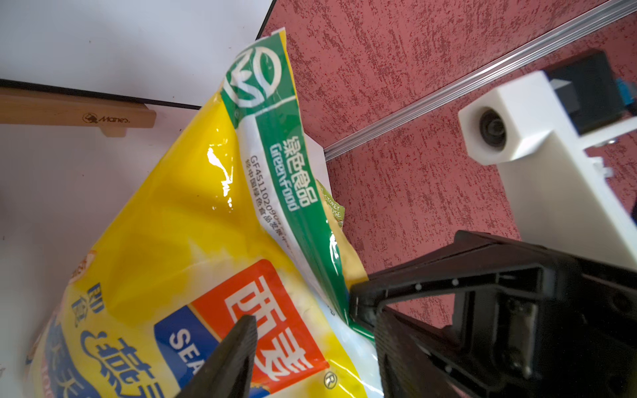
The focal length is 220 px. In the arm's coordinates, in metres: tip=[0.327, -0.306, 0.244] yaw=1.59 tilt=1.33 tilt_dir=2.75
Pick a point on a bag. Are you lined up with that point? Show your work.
Bag: pixel (224, 242)
Where the gripper would land if lowered straight down: (286, 326)
Offset right in the image: about -0.032 m
Offset up in the image: about 0.030 m
Image right, in the arm's axes = (cos(yaw), sin(yaw)) = (cos(1.59), sin(1.59)) = (-0.019, 1.000)
Image up, in the arm's axes = (-sin(yaw), cos(yaw)) = (-1.000, -0.019)
Move = offset right * image right + offset up * image up = -0.032 * (-0.019, 1.000) + 0.030 * (-1.000, -0.019) = (-0.029, -0.033) m
New position = tip + move = (0.327, -0.306) + (-0.029, -0.033) = (0.298, -0.339) m
Length of the move = sqrt((-0.029)^2 + (-0.033)^2) = 0.044 m
Lined up (within 0.02 m)? 0.044 >= 0.02, so no
